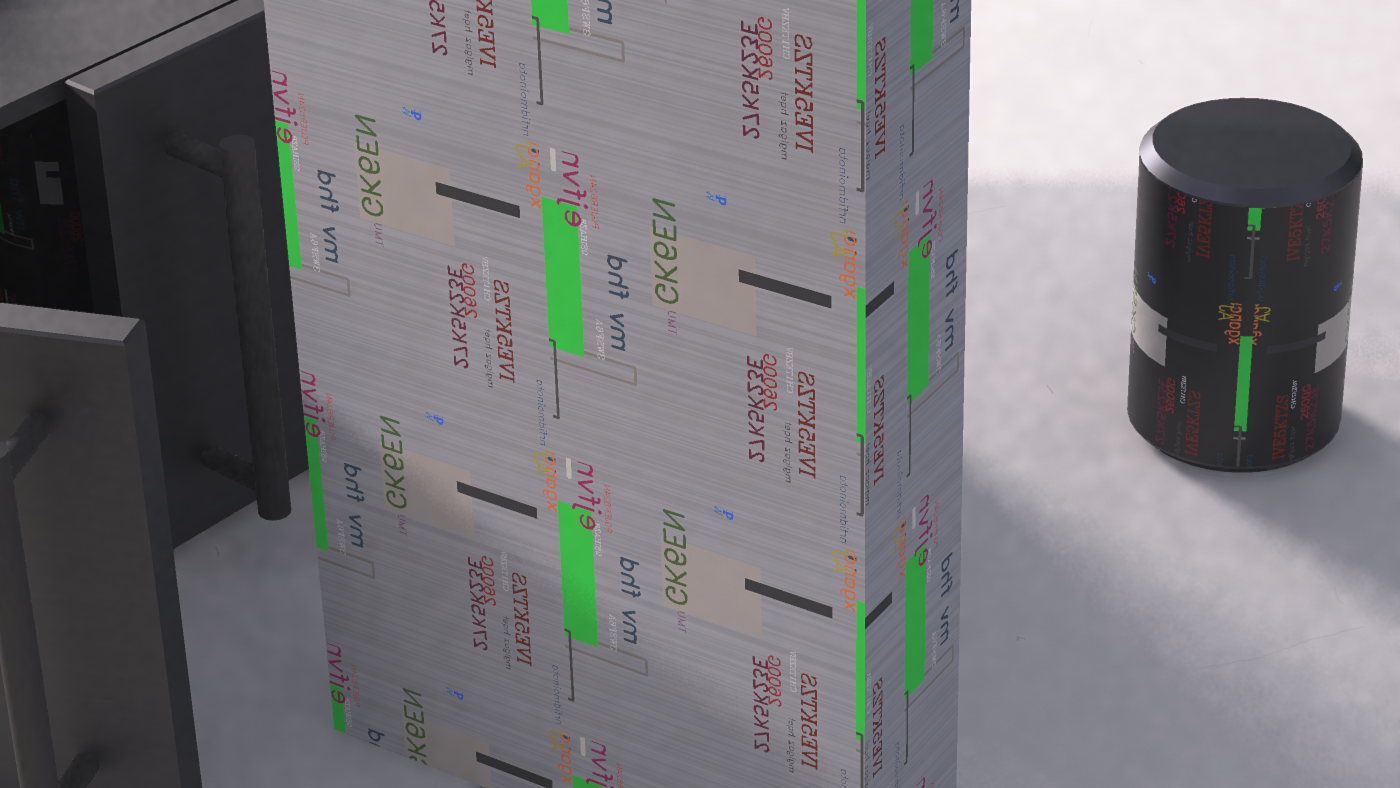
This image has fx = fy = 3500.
Question: Say which is more distant from the camera: the surface at (387, 34) or the can at (1242, 283).
Answer: The can at (1242, 283).

Question: How far into the scene is the surface at (590, 602), counting from the camera?
Answer: 0.993 m.

Question: What depth does the camera see the surface at (1123, 57) at?
Answer: 1.472 m.

Question: Give me the direct distance from the can at (1242, 283) to the surface at (303, 490).
Answer: 0.326 m.

Question: Depth estimate for the surface at (303, 490), please.
Answer: 1.200 m.

Question: Looking at this photo, what's the depth of the surface at (725, 257)?
Answer: 0.905 m.

